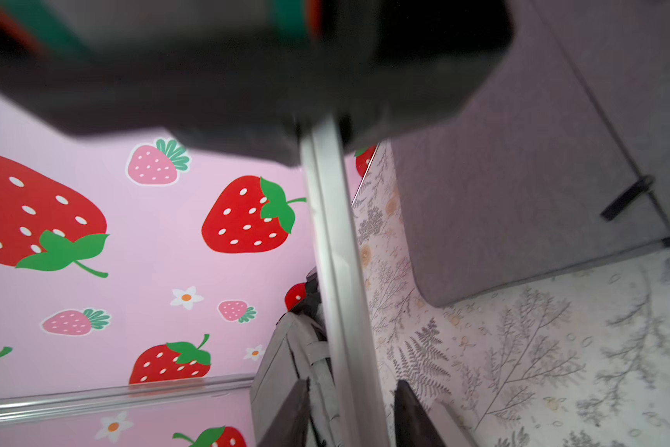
Which way to the grey fabric seen at (x=509, y=178) from the tool tip, left or right?

Right.

State the up/down offset of the grey fabric seen at (x=509, y=178) from the gripper's pointing line in the gripper's frame. Report lengths in centimetres. Round it.

2 centimeters up.

Does the TCP fall short of the grey fabric seen at (x=509, y=178) after 9.8 centimeters along its heading?

Yes.

